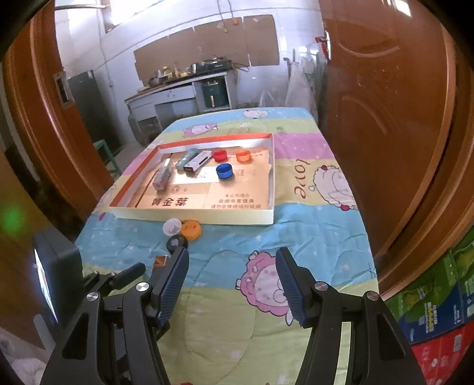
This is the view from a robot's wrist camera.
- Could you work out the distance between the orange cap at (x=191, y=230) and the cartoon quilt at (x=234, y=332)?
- 14.8 cm
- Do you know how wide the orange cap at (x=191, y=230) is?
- 2.9 cm
